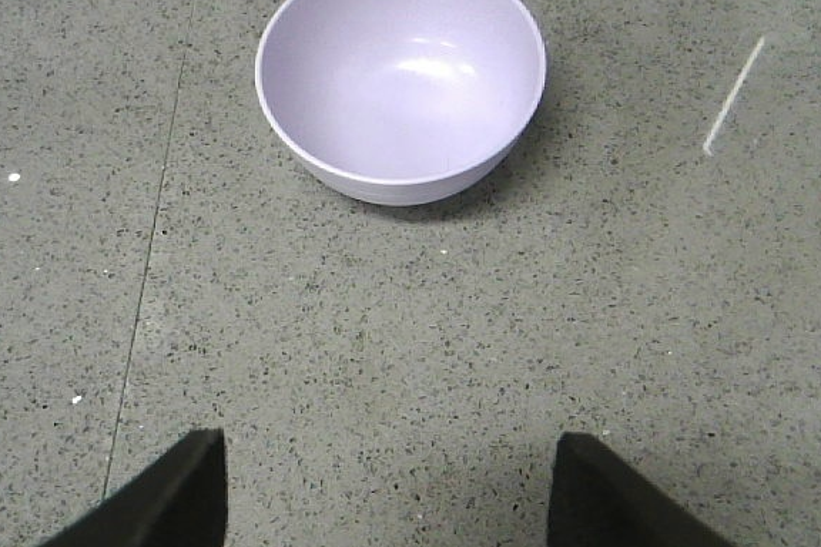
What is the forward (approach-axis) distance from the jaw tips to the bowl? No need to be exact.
About 29 cm

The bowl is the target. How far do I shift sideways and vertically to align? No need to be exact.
Right by 1 cm and up by 4 cm

